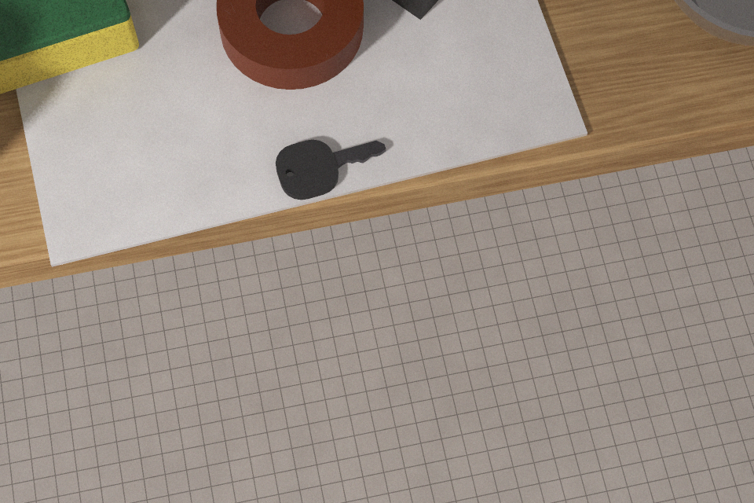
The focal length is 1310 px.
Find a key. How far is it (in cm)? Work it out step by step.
Location: (318, 166)
Edges: (279, 177), (385, 147)
Size in pixels = √((385 − 279)² + (177 − 147)²) = 110 px
Actual size ≈ 5.1 cm
Depth = focal length × actual size ÷ size in pixels = 1310 × 5.1 ÷ 110 = 60.7 cm
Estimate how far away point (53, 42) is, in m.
0.59
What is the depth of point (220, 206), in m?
0.59
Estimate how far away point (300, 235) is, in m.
1.41
